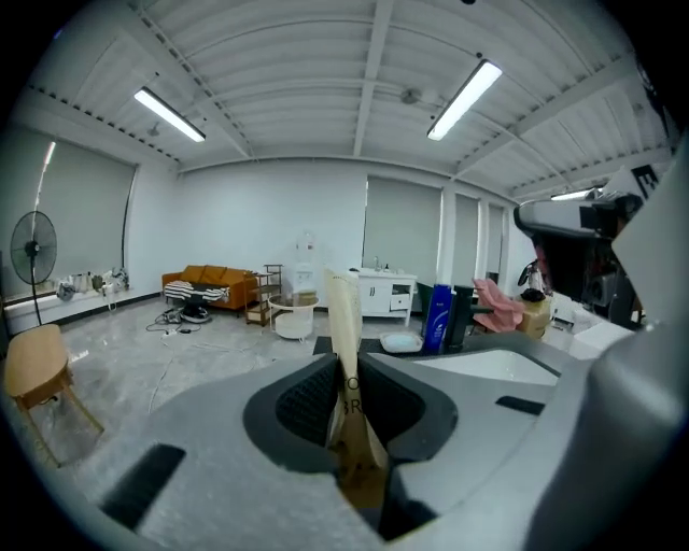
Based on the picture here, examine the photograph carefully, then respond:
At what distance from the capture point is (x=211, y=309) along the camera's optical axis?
2181mm

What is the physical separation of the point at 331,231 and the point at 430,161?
7.413 ft

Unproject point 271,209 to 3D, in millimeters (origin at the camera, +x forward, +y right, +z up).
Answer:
(2642, -1300, 1159)

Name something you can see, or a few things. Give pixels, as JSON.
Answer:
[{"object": "toiletry pack", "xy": [342, 318]}]

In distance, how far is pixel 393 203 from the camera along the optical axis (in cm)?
280.4

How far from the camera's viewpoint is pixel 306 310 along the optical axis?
2.256 meters

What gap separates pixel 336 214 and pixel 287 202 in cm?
89.1

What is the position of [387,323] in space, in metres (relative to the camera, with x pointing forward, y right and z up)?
(2.514, 0.684, -0.799)

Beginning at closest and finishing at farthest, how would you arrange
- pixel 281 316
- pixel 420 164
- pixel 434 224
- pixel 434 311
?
pixel 434 311, pixel 281 316, pixel 420 164, pixel 434 224

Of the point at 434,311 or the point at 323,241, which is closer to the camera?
the point at 434,311

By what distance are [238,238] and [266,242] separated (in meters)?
0.585

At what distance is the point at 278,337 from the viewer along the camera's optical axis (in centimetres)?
179.2

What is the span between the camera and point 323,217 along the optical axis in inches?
106.77

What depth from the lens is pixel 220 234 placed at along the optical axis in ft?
8.612

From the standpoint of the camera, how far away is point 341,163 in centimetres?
261.8

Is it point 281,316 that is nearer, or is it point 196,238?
point 281,316

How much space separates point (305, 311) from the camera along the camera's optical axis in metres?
2.226

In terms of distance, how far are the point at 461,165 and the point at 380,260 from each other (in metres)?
2.367
